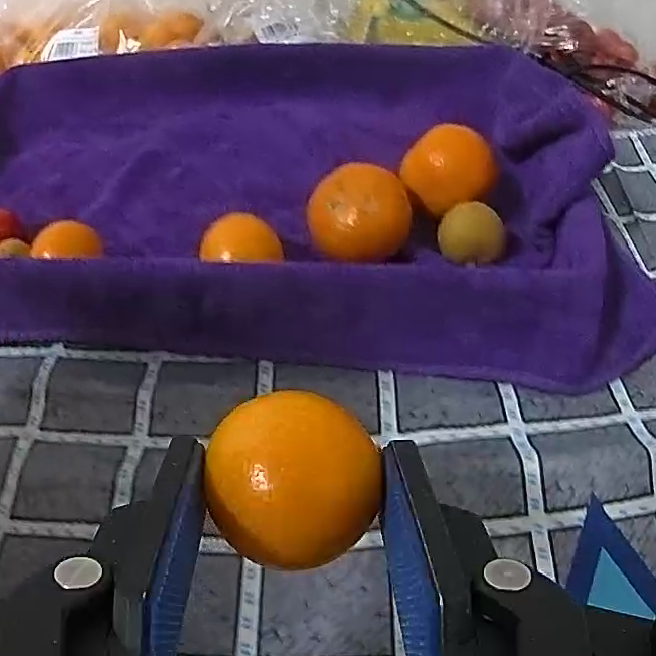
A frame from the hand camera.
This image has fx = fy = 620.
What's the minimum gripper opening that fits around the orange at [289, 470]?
3.2cm

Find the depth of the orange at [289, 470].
10.4cm

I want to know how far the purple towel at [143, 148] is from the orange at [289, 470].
26.9cm

